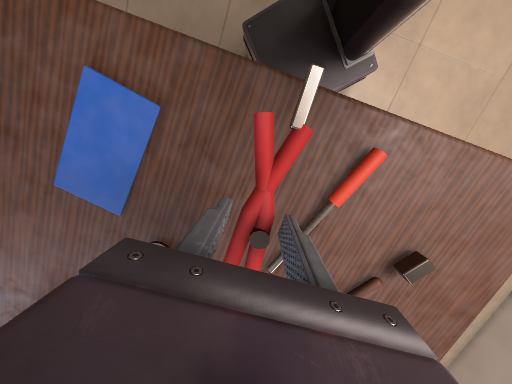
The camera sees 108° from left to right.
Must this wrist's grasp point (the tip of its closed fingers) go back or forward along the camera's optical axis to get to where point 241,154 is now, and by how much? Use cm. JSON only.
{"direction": "forward", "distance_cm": 14.2}

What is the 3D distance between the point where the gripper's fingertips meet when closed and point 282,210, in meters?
0.175

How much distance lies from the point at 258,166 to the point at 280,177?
0.072ft

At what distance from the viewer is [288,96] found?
0.988ft

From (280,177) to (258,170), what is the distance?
21 millimetres

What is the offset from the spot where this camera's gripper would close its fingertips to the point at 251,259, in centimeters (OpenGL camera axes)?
(-0.4, -4.3, -0.5)

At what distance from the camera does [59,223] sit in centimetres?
36.8

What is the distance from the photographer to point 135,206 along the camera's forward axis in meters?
0.356

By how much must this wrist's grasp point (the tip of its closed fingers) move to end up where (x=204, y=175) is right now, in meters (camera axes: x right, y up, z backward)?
(-0.093, 0.055, -0.153)

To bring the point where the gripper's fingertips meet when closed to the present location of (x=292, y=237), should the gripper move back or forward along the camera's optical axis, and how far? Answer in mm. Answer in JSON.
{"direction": "back", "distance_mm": 45}

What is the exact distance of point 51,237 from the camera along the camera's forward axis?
37.7 cm

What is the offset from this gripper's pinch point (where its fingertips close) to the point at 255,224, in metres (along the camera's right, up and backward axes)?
(0.000, -0.007, 0.000)

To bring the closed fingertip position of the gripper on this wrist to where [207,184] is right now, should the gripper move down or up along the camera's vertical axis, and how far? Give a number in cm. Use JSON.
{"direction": "up", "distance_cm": 3.9}

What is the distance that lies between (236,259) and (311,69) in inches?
7.12

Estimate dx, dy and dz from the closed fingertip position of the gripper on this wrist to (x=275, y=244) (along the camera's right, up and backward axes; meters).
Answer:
(0.039, -0.079, -0.185)

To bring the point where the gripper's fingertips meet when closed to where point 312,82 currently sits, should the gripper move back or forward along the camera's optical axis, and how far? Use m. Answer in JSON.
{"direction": "back", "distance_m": 0.037}

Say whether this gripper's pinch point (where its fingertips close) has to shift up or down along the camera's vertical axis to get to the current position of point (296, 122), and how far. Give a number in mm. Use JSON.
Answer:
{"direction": "up", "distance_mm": 83}

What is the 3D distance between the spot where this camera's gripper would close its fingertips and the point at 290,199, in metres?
0.174

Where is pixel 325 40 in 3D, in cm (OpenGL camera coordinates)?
(27.4, 59.7, -73.5)

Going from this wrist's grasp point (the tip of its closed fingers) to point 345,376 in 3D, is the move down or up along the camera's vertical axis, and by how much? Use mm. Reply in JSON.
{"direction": "down", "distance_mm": 18}
